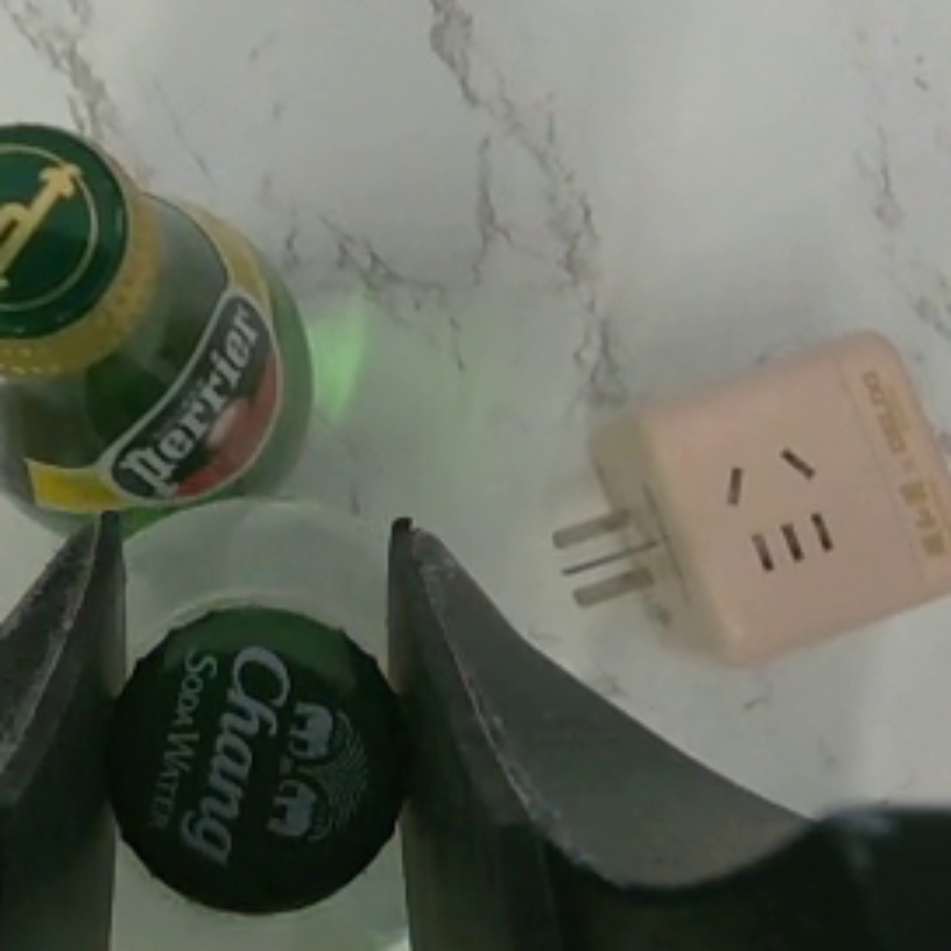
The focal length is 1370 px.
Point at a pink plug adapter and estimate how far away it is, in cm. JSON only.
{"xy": [802, 515], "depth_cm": 27.4}
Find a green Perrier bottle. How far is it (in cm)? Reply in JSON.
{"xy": [96, 330], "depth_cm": 15.5}
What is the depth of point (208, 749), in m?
0.087
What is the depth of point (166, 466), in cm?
21.4
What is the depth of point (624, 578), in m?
0.327
